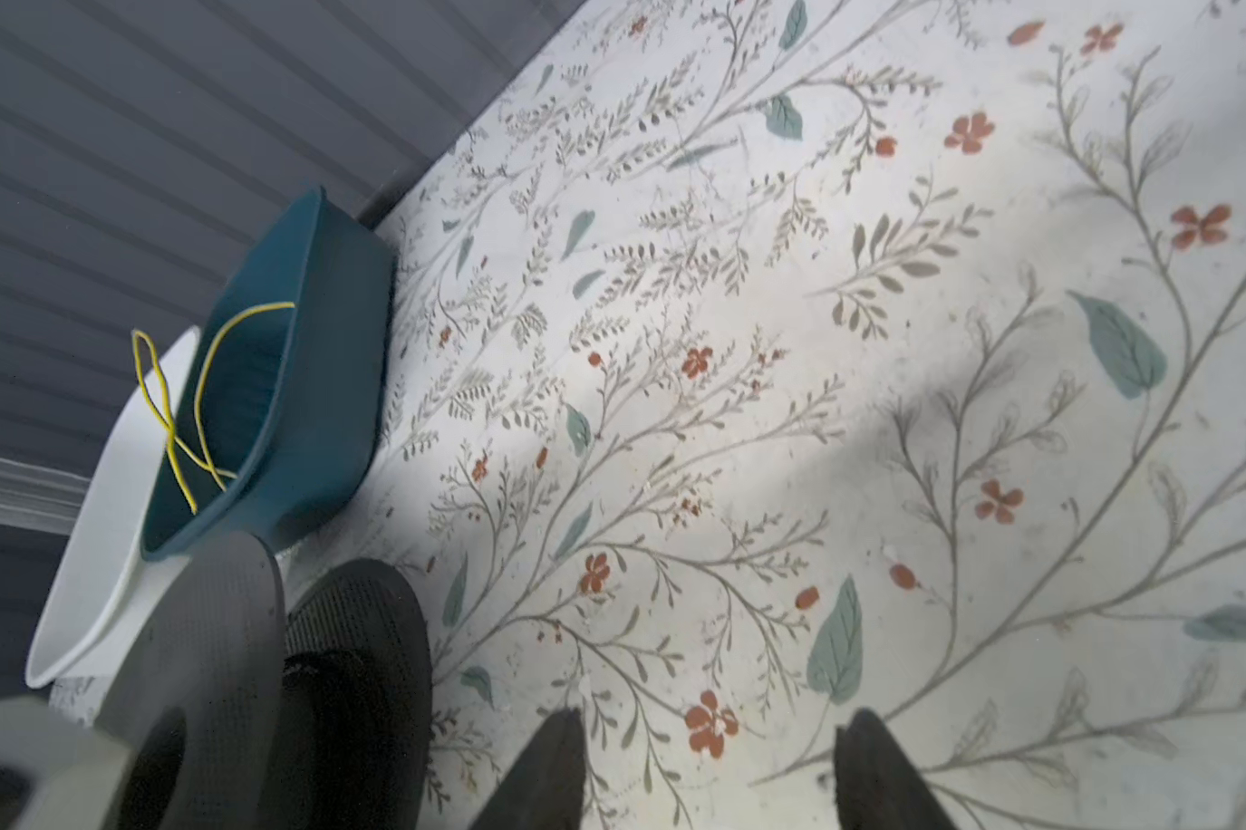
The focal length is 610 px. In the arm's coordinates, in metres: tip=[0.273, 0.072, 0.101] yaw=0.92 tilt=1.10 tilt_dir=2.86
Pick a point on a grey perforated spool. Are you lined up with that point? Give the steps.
Grey perforated spool: pixel (191, 701)
Going straight down, the gripper lands at: (904, 750)
Offset right in the image ≈ -0.288 m
Offset up in the image ≈ 0.020 m
Image right, in the arm's axes = (cos(yaw), sin(yaw)) = (cos(0.92), sin(0.92)) = (0.606, 0.796)
Image up, in the arm's axes = (-sin(yaw), cos(yaw)) = (-0.796, 0.606)
Move = offset right · image right + offset up · image up = -0.288 · (0.606, 0.796) + 0.020 · (-0.796, 0.606) = (-0.190, -0.217) m
Target = tip + move = (0.273, 0.072) + (-0.190, -0.217) = (0.083, -0.145) m
Distance to move = √((-0.190)² + (-0.217)²) = 0.288 m
Lined up (within 0.02 m)? 0.288 ≥ 0.02, so no
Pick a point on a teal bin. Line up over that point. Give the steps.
Teal bin: pixel (294, 381)
Going straight down, the gripper lands at: (904, 750)
Offset right in the image ≈ -0.301 m
Offset up in the image ≈ 0.176 m
Image right, in the arm's axes = (cos(yaw), sin(yaw)) = (cos(0.92), sin(0.92)) = (0.606, 0.796)
Image up, in the arm's axes = (-sin(yaw), cos(yaw)) = (-0.796, 0.606)
Move = offset right · image right + offset up · image up = -0.301 · (0.606, 0.796) + 0.176 · (-0.796, 0.606) = (-0.323, -0.133) m
Target = tip + move = (0.273, 0.072) + (-0.323, -0.133) = (-0.050, -0.061) m
Distance to move = √((-0.323)² + (-0.133)²) = 0.349 m
Lined up already (within 0.02 m)? 0.349 ≥ 0.02, so no
